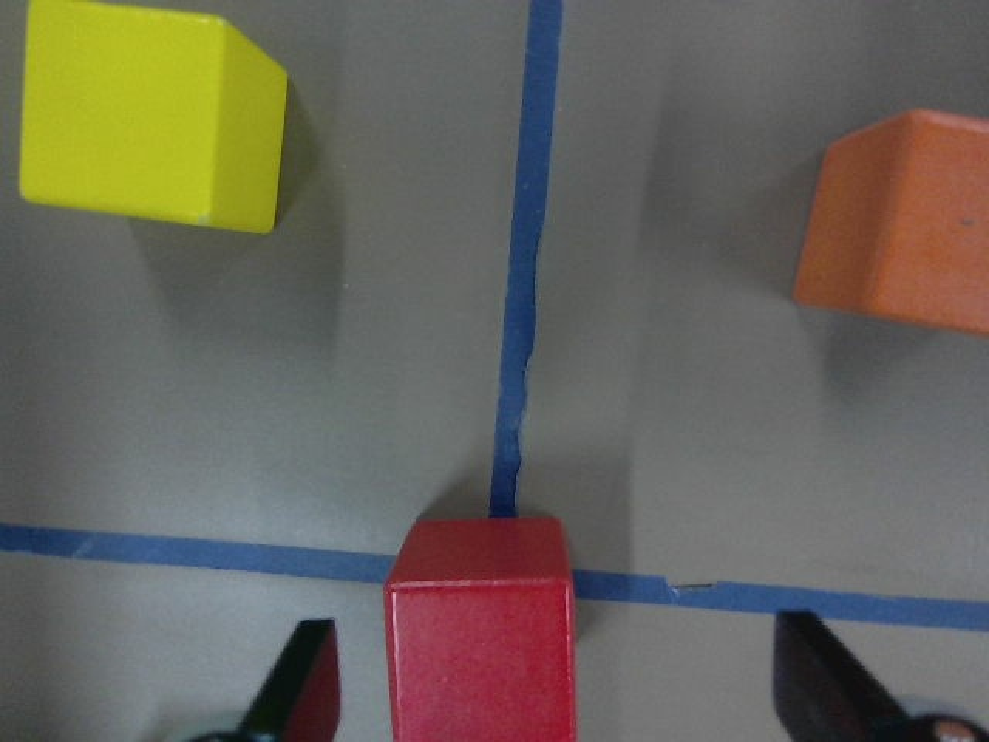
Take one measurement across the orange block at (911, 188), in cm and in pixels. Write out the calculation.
Actual size ≈ 4.8 cm
Endpoints: (890, 318), (924, 111)
Size in pixels = √((924 − 890)² + (318 − 111)²) = 210 px
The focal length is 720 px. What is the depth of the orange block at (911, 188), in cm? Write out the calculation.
Depth = focal length × actual size / size in pixels = 720 × 4.8 / 210 = 16.5 cm
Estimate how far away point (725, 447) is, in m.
0.23
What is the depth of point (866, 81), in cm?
20.7
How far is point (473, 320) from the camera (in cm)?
22.2
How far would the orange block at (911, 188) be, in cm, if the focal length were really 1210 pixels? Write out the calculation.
Depth = focal length × actual size / size in pixels = 1210 × 4.8 / 210 = 27.7 cm
